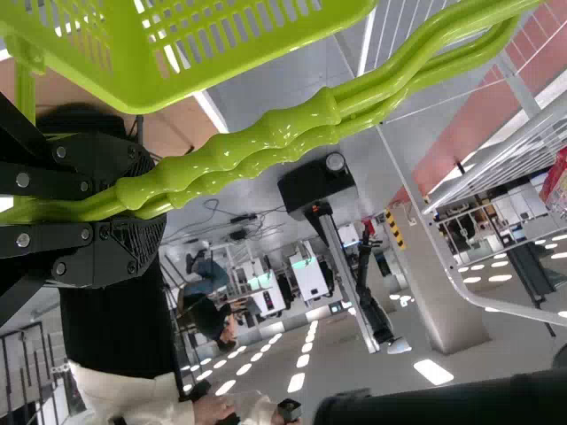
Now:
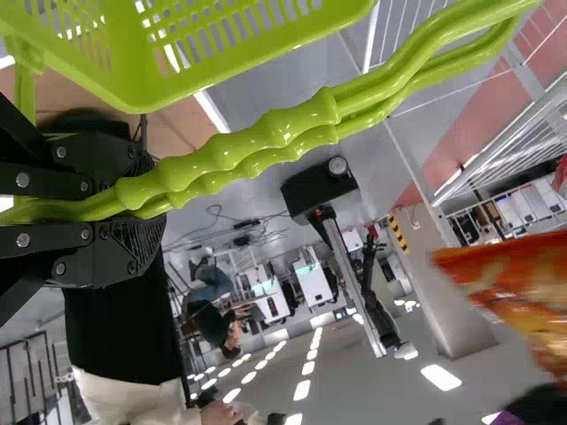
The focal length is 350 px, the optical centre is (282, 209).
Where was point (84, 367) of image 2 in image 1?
[80, 362]
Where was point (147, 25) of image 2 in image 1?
moved
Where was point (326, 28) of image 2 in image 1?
moved
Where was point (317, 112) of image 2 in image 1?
moved
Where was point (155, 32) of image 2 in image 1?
moved
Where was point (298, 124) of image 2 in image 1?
moved
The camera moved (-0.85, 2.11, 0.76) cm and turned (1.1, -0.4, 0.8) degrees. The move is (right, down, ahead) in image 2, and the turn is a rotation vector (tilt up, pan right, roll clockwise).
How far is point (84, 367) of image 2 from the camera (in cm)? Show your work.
In image 1: (80, 362)
Lens distortion: small
With the camera's turn undone = (80, 362) rotated by (-1.1, 0.4, -0.8) degrees = (84, 372)
Parallax in y = 372 - 367 = 5 px, too small to triangulate
Depth ≈ 110.0 cm
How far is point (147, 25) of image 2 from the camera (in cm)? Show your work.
In image 1: it moved, so can't triangulate
Depth ≈ 34.0 cm
